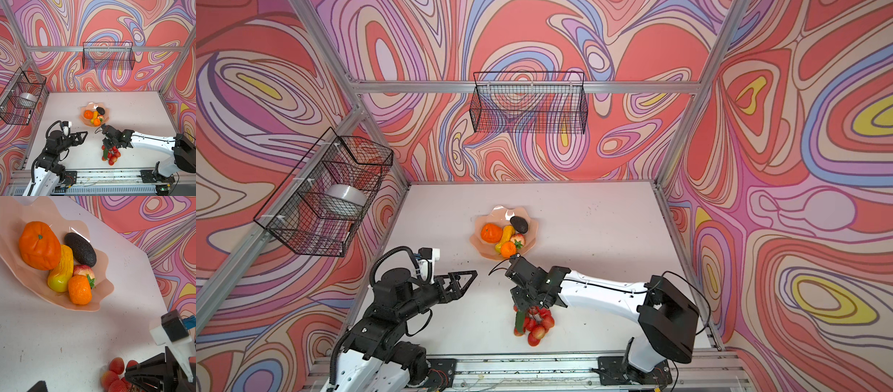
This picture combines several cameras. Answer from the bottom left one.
> Vertically, in the tool's frame, how far is it from the tool tip's line to the peach-pink fruit bowl near <10, 225>?
Should be 110 millimeters up.
> L/R offset to the peach-pink fruit bowl near <10, 225> from the tips?
About 174 millimeters to the left.
> How far forward, along the gripper's axis, is the peach-pink fruit bowl near <10, 225> from the tips of the jaws?
Around 220 millimeters forward.
